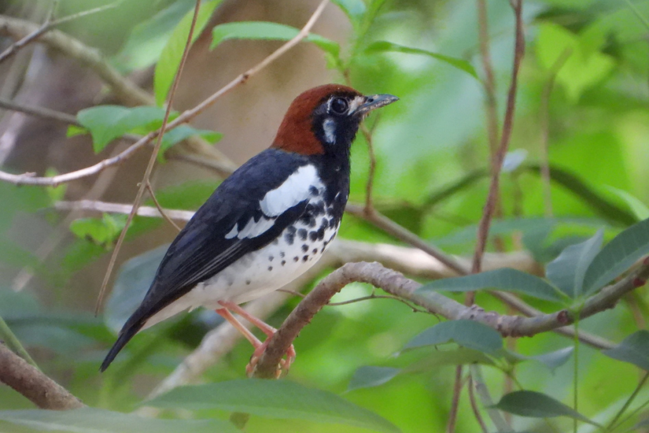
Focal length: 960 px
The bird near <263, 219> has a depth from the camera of 368 mm.
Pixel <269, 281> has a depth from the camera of 365 mm.
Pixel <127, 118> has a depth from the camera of 380 mm.
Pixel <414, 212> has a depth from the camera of 519 mm.
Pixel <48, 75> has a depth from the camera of 481 mm.
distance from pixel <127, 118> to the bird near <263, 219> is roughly 69 mm
